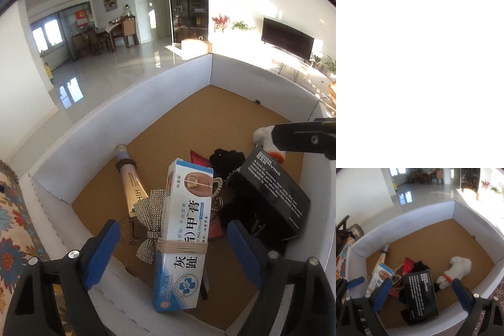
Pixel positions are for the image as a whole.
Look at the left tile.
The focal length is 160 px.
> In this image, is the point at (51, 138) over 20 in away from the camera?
Yep
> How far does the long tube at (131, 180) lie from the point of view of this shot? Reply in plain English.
8.1 in from the camera.
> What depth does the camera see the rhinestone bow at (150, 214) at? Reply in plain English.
The camera is 6.1 in from the rhinestone bow at (150, 214).
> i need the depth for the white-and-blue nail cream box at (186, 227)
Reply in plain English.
I'd say 4.8 in.
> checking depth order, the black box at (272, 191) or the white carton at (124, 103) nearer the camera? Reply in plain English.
The black box is closer to the camera.
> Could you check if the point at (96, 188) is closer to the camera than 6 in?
Nope
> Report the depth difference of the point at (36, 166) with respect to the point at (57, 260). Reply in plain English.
The gap is 3.8 in.
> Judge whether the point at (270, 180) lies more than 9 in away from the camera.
Nope
